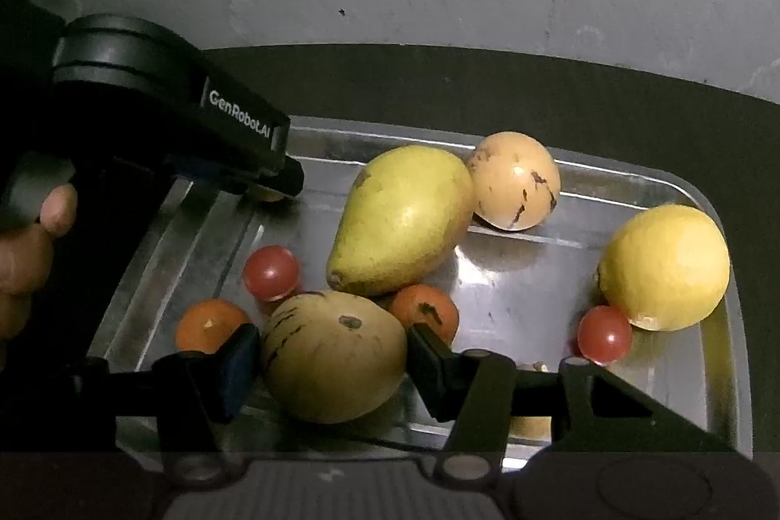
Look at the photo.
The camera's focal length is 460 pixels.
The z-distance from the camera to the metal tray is 20.5 centimeters.
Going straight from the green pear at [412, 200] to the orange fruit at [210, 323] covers 9.7 centimeters.
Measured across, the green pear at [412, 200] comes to 5.1 centimeters.
